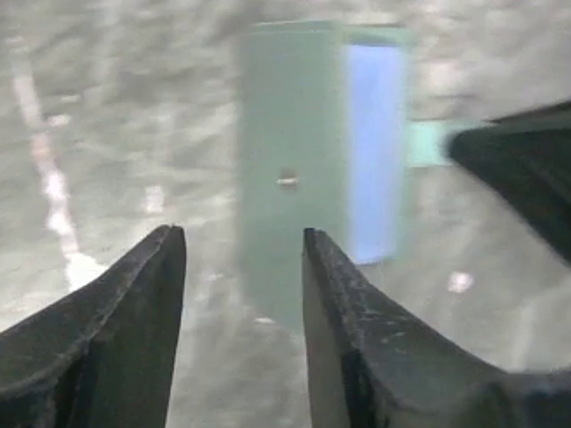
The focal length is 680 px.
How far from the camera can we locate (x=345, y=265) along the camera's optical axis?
0.395ft

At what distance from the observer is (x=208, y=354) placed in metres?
0.29

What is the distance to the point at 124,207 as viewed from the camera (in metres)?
0.27

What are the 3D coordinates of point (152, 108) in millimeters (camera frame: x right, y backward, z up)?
(-52, -263, 41)

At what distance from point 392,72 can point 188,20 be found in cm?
9.0

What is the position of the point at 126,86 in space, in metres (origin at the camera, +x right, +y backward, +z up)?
(-0.061, -0.258, 0.049)

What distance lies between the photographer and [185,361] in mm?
290

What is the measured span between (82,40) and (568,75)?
23.8 cm

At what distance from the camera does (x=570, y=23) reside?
0.34 meters

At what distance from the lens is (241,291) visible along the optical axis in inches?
11.55

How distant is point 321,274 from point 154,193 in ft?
0.54

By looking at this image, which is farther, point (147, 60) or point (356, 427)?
point (147, 60)

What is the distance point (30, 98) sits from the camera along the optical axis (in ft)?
0.81

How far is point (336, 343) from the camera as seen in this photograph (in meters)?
0.10

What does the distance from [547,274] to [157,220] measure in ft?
0.69

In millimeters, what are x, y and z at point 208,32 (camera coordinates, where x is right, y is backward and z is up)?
(-31, -266, 72)

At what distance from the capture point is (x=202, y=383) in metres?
0.29

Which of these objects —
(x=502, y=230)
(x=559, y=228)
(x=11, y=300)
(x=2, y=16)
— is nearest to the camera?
(x=2, y=16)

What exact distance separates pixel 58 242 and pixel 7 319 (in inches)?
1.34

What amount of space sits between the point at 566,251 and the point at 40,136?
0.681ft

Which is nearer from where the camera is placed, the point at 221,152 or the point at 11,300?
the point at 11,300

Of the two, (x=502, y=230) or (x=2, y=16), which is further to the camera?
(x=502, y=230)

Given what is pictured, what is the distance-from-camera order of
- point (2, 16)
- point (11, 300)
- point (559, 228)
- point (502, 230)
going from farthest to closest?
1. point (502, 230)
2. point (559, 228)
3. point (11, 300)
4. point (2, 16)
